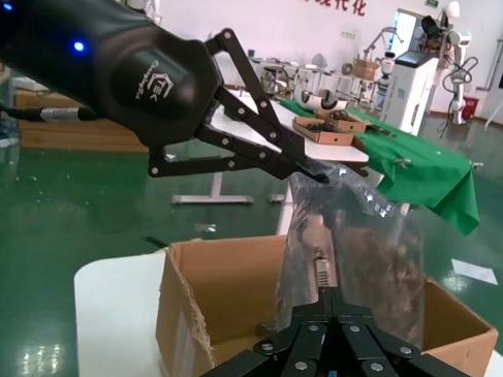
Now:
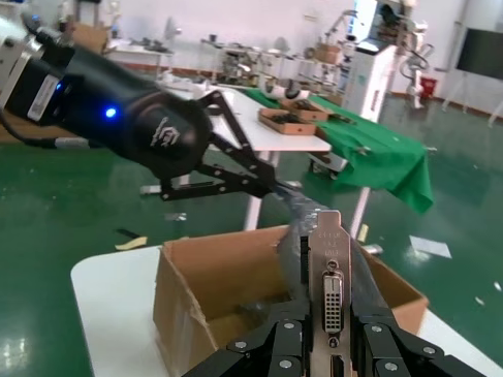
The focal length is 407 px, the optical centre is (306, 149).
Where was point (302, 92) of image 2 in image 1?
[339, 103]
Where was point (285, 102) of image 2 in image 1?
[321, 112]
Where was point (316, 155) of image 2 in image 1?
[353, 167]
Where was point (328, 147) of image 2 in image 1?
[366, 158]
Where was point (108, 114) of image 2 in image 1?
[75, 49]
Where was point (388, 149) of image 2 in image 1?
[431, 162]
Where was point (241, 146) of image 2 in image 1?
[258, 107]
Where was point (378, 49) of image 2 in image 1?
[419, 61]
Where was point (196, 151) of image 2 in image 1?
[197, 110]
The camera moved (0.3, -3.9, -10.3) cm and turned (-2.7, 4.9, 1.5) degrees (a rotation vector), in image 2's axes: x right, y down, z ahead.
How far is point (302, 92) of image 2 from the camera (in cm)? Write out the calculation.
Same point in image 1: (339, 103)
Lens distortion: small
Without the rotation = (339, 103) rotated by (2.7, -4.9, -1.5) degrees = (303, 83)
Parallax in y = 83 - 92 = -9 px, too small to triangulate
Estimated depth: about 248.4 cm
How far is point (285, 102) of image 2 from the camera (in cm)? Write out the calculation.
Same point in image 1: (321, 112)
Lens distortion: small
Without the rotation = (321, 112) rotated by (2.7, -4.9, -1.5) degrees = (285, 93)
Parallax in y = 93 - 102 = -9 px, too small to triangulate
Estimated depth: about 233.6 cm
